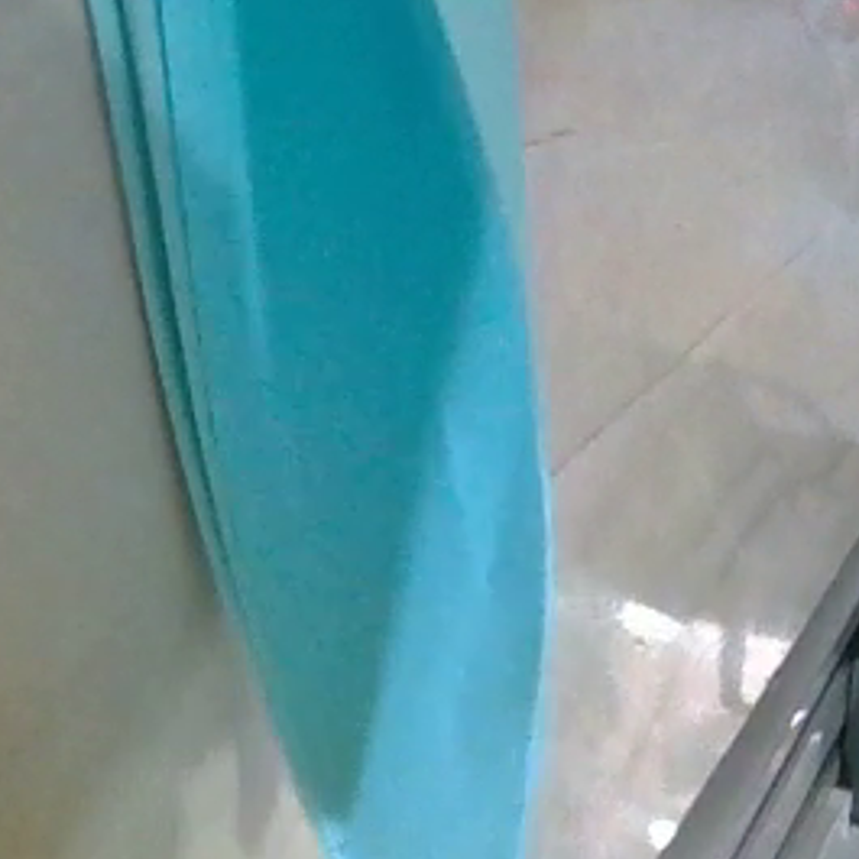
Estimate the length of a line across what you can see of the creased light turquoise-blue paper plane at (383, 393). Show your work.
Physical size ~ 2.5 cm
Edge pixels: (170, 411), (529, 381)
Size in the image = sqrt((529 - 170)**2 + (411 - 381)**2) = 360 px
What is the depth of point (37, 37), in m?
0.071
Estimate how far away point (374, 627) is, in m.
0.091
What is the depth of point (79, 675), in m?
0.085
